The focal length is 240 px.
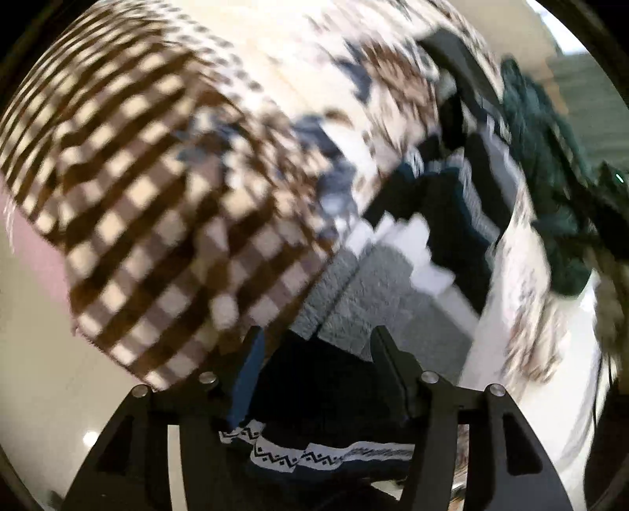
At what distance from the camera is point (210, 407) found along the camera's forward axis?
6.0 cm

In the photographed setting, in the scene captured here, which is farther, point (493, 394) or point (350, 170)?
point (350, 170)

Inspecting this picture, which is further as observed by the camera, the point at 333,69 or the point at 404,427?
the point at 333,69

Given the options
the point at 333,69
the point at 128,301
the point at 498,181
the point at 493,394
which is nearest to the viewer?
the point at 493,394

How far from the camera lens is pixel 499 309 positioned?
333 mm

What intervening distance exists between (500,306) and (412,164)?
0.316 meters

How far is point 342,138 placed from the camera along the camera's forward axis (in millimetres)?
177

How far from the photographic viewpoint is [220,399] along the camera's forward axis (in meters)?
0.065

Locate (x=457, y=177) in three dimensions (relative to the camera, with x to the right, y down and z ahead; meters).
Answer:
(0.149, -0.090, 0.211)

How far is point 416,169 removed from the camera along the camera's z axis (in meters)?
0.221

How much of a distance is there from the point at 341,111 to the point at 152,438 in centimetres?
23.9

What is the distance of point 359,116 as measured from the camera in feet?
0.615

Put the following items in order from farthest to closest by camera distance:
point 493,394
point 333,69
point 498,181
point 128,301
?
point 498,181
point 333,69
point 128,301
point 493,394

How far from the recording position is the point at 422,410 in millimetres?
60

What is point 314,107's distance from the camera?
16.7cm

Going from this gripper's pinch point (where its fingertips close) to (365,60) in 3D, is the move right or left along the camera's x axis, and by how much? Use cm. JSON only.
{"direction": "right", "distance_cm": 5.7}

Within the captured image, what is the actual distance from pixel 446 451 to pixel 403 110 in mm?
296

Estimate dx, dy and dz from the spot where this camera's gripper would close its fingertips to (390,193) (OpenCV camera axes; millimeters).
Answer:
(66, -96, 67)

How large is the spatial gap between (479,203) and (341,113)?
193mm

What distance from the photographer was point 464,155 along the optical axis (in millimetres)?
222

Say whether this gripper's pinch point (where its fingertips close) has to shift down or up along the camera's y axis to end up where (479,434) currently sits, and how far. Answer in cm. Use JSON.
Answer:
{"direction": "down", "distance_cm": 2.2}

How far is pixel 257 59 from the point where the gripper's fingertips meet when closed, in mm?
214

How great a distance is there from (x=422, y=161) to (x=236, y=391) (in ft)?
0.867

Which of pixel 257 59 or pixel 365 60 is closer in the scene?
pixel 257 59

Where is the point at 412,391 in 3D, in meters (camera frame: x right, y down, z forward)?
(0.033, 0.043, 0.069)

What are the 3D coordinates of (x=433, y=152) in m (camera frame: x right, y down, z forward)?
(0.141, -0.133, 0.244)

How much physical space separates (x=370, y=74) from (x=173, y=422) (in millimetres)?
319
